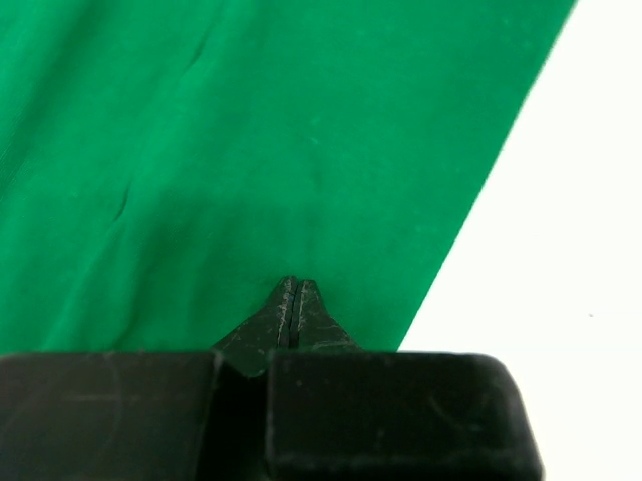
| the green cloth @ x=202, y=150 lateral side relative to the gripper | left |
| remaining gripper advance to the green cloth @ x=202, y=150 | 32mm |
